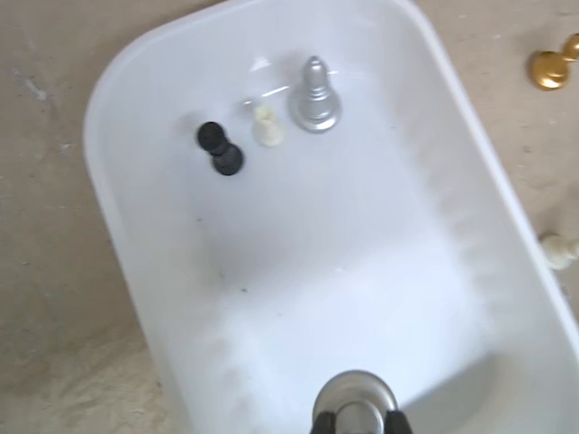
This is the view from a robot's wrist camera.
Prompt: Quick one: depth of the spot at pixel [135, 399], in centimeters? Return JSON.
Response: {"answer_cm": 22}

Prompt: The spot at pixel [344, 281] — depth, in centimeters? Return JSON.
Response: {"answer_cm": 22}

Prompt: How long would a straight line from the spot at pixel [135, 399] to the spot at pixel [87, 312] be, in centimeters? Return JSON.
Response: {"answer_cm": 5}

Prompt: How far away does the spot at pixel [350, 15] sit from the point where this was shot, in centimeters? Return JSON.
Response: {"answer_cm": 19}

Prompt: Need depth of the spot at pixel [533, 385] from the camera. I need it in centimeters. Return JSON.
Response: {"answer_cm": 17}

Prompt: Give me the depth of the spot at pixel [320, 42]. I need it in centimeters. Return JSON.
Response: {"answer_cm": 21}

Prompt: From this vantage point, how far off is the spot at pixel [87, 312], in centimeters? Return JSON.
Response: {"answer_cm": 23}

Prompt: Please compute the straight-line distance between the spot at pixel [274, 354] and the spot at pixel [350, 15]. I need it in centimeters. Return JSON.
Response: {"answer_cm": 17}

